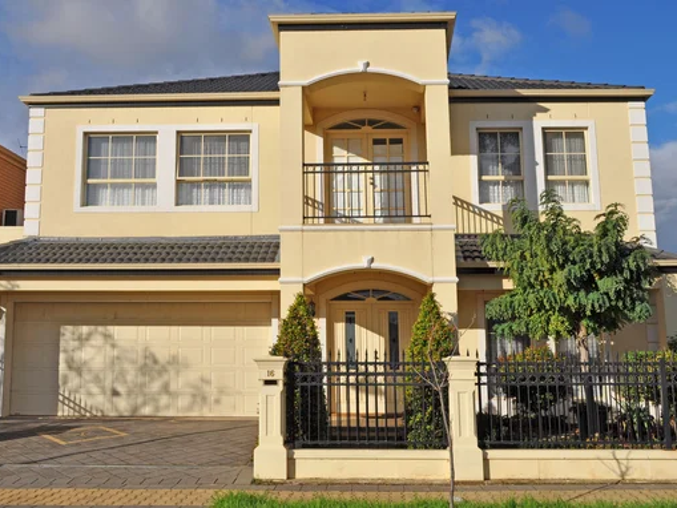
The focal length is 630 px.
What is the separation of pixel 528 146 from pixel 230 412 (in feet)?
27.6

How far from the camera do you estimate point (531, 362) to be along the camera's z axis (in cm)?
863

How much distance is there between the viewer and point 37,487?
25.6ft

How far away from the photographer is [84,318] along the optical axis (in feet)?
44.4

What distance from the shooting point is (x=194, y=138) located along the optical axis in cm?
1392

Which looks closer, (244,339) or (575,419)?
(575,419)

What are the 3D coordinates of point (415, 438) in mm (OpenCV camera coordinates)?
(1073, 2561, 8744)

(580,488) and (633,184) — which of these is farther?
(633,184)

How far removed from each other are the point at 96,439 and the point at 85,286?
9.85ft

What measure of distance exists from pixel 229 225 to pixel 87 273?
298 cm

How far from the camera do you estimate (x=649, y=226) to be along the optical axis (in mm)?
13069

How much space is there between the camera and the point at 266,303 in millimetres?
13381

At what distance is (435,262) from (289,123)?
12.0 feet

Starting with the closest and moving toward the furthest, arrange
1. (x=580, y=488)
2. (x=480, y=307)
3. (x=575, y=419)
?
(x=580, y=488) < (x=575, y=419) < (x=480, y=307)

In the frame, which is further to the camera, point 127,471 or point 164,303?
point 164,303

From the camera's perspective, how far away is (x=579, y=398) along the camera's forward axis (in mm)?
9019

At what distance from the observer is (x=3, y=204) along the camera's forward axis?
17.3 meters

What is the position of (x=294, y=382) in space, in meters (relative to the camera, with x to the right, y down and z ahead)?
(-0.61, 1.80, 8.84)

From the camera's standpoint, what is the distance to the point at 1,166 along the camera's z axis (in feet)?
56.5

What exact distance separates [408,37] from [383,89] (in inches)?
45.3

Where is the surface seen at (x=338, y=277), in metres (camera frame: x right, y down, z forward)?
(0.00, 0.44, 11.95)

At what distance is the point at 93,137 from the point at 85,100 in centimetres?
82

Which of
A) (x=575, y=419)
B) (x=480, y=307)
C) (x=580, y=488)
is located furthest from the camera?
(x=480, y=307)
